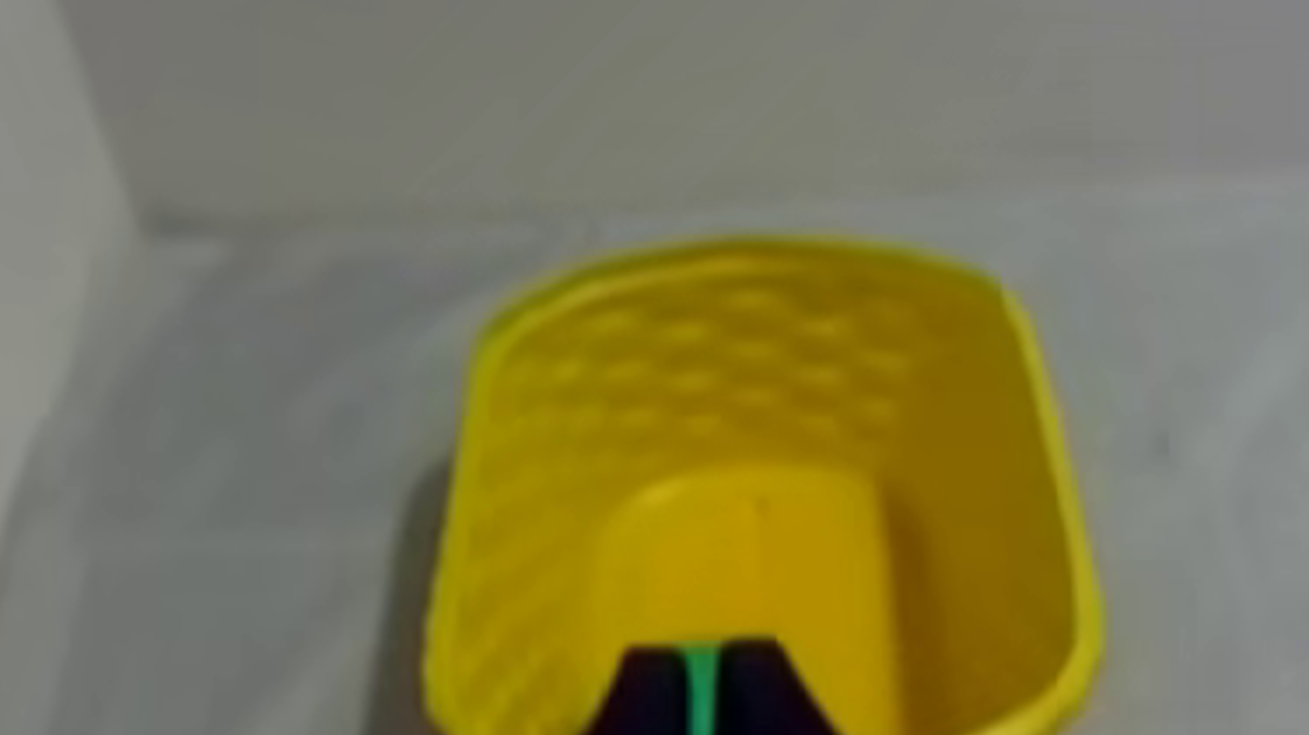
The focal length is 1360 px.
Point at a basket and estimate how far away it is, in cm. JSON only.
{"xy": [757, 460], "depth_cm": 56.1}
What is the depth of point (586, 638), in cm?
50.6
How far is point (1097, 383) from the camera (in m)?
0.589
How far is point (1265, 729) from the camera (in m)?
0.450
